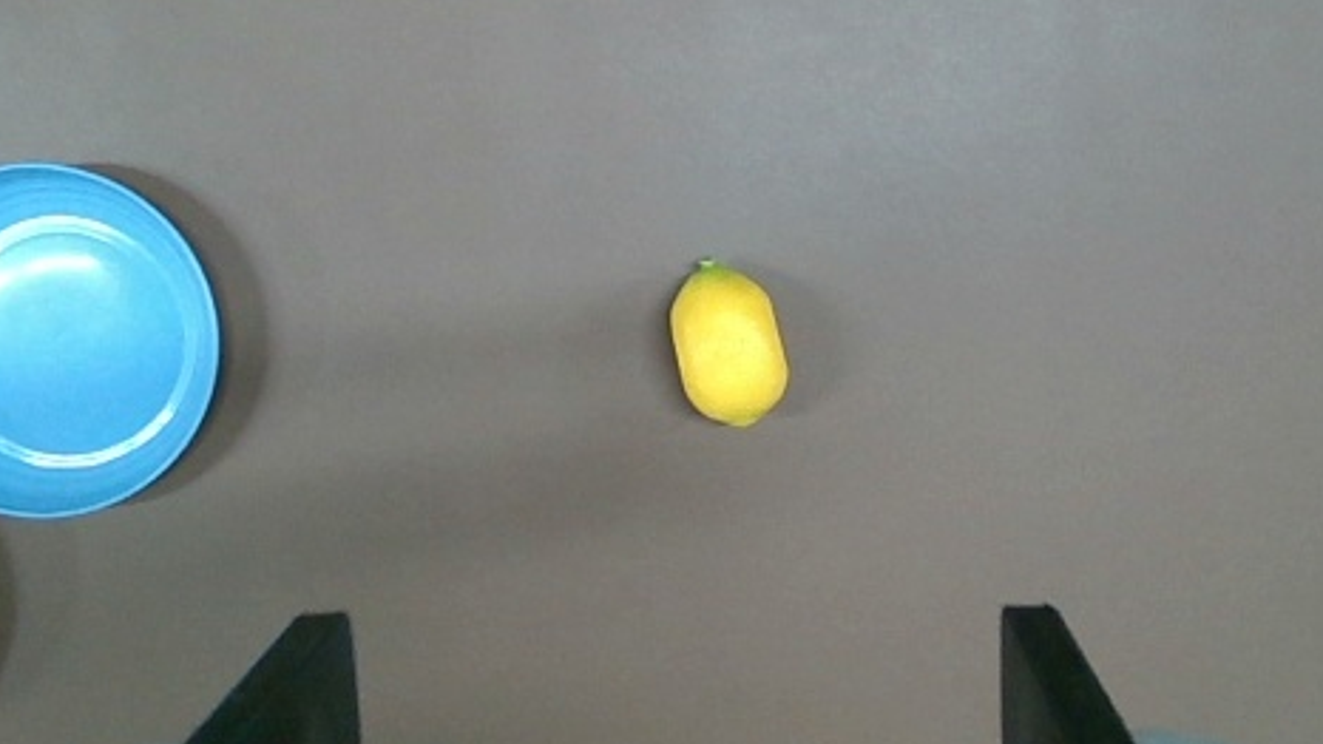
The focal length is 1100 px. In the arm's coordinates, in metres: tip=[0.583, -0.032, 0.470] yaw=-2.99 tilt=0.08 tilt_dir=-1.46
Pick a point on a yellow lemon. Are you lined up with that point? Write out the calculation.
Yellow lemon: at (725, 325)
Going straight down, the gripper lands at: (723, 307)
Error right in the image ≈ 0.002 m
Error up in the image ≈ -0.009 m
Image right, in the arm's axes = (cos(yaw), sin(yaw)) = (cos(-2.99), sin(-2.99)) = (-0.989, -0.151)
Image up, in the arm's axes = (-sin(yaw), cos(yaw)) = (0.151, -0.989)
Move = error right * image right + error up * image up = 0.002 * (-0.989, -0.151) + (-0.009) * (0.151, -0.989) = (-0.003, 0.009) m
Goal = tip + move = (0.583, -0.032) + (-0.003, 0.009) = (0.580, -0.023) m
Length of the move = sqrt((-0.003)^2 + 0.009^2) = 0.009 m
Lined up (within 0.02 m)? 0.009 < 0.02, so yes
